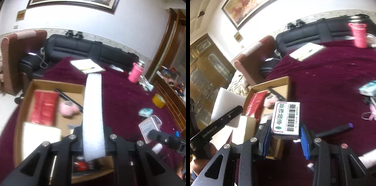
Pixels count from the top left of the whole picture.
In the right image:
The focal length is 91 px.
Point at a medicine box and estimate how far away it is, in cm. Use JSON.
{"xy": [286, 118], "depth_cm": 10.8}
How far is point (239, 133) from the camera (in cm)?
26.3
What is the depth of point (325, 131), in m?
0.207
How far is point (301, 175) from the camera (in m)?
0.156
